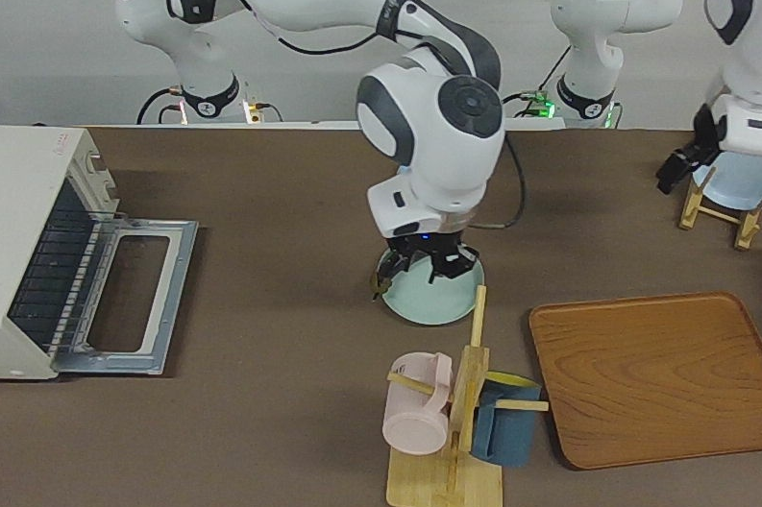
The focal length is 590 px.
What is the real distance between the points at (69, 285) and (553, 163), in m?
0.917
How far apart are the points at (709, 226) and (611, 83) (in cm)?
36.8
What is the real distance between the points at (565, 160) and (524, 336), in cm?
42.0
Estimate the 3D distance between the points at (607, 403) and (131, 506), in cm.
70.0
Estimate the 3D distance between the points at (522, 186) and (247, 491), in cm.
73.0
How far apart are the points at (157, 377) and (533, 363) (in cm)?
58.8
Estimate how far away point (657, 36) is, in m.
1.827
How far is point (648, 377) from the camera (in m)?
0.925
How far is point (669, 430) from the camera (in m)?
0.878
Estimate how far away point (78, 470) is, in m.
0.838
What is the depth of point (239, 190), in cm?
114.0
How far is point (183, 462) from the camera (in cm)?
84.5
